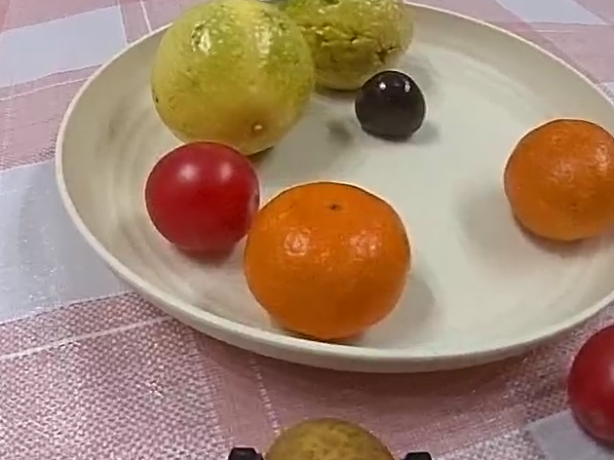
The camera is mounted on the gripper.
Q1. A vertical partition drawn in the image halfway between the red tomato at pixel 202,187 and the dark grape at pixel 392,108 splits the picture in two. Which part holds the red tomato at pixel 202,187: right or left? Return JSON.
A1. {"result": "left"}

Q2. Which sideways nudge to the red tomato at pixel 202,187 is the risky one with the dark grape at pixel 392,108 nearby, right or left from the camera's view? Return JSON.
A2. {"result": "right"}

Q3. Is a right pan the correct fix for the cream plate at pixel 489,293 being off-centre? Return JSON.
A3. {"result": "yes"}

